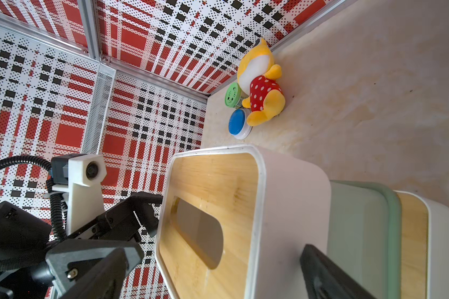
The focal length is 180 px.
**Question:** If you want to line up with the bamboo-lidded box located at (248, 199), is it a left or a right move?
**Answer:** Right.

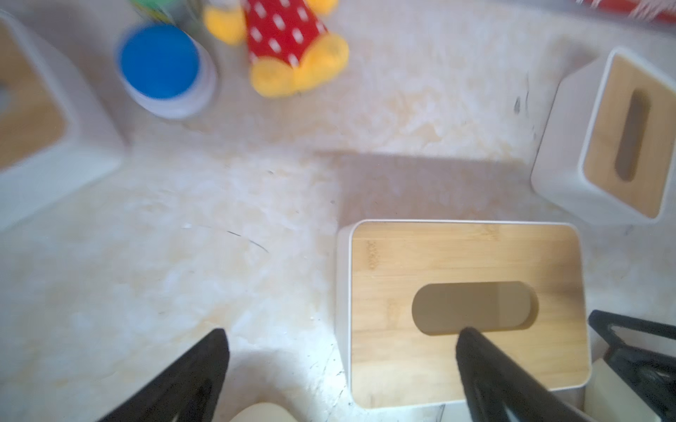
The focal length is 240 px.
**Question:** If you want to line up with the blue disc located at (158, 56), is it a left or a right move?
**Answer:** Left.

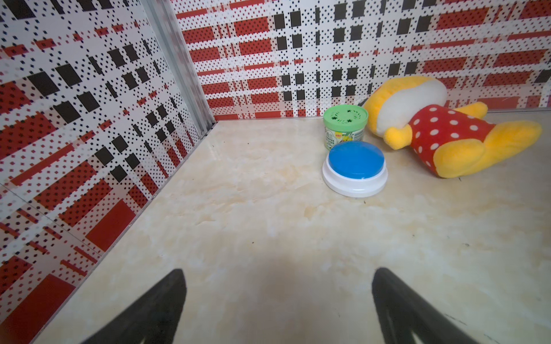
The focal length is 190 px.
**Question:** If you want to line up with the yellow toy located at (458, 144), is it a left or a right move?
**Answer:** Right.

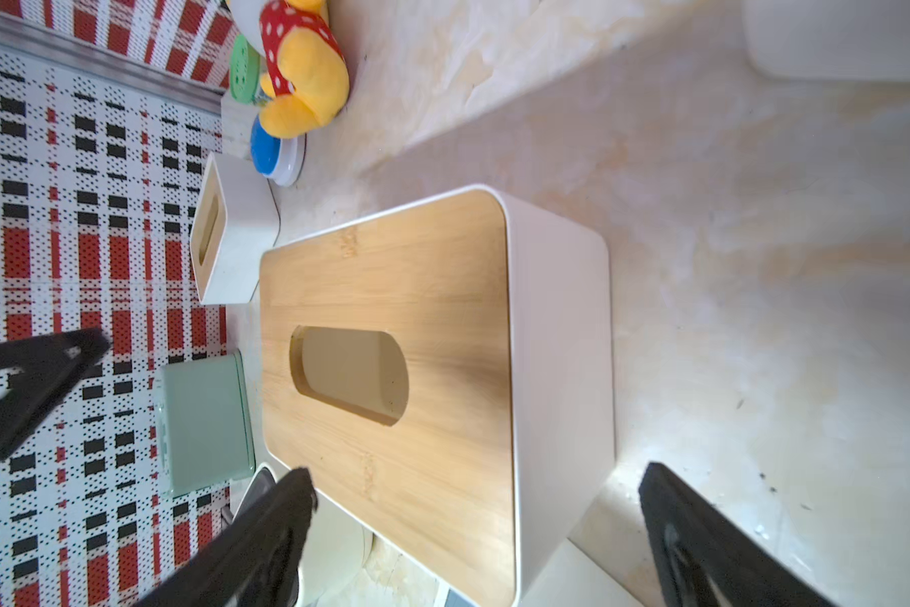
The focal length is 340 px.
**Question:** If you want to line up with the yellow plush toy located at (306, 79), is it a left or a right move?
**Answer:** Left.

